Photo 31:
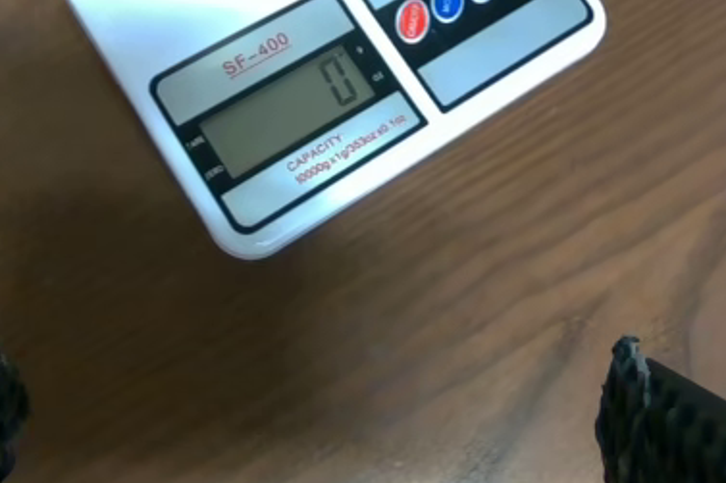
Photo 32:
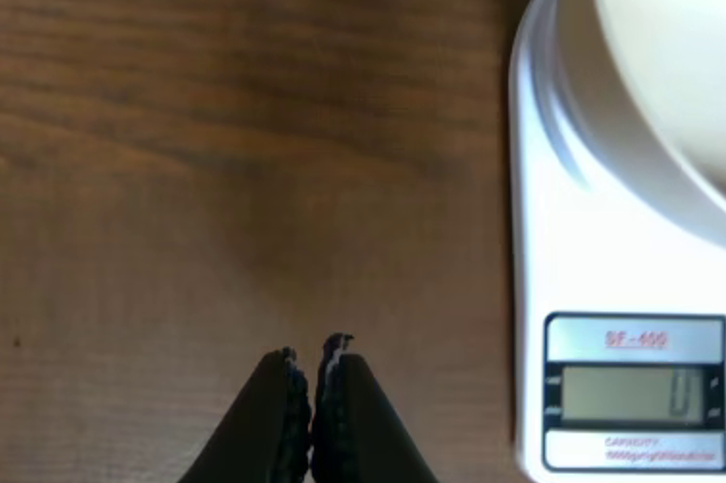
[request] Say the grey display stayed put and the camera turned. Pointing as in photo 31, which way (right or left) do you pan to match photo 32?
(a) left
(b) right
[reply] (a) left
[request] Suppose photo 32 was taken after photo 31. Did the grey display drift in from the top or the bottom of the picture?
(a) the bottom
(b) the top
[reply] (b) the top
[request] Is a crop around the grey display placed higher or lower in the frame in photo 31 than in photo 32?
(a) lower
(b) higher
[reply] (b) higher
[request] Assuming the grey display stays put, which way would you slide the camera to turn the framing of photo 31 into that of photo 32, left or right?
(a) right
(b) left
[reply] (b) left
